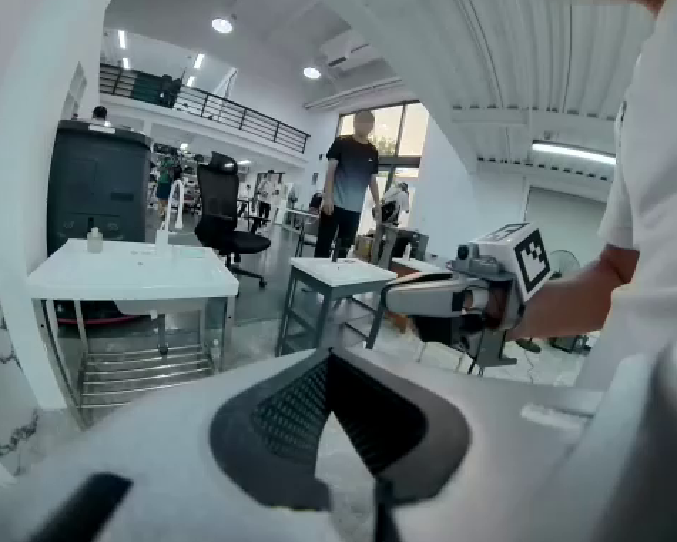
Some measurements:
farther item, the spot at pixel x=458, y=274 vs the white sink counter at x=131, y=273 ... the white sink counter at x=131, y=273
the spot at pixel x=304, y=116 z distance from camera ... 5.94 meters
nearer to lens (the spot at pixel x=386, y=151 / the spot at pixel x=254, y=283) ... the spot at pixel x=254, y=283
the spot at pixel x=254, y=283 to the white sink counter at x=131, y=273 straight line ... 1.59 meters
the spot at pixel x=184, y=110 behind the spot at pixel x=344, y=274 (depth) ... 2.54 meters
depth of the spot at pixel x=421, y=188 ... 4.32 meters
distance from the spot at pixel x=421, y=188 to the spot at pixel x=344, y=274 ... 3.94 meters
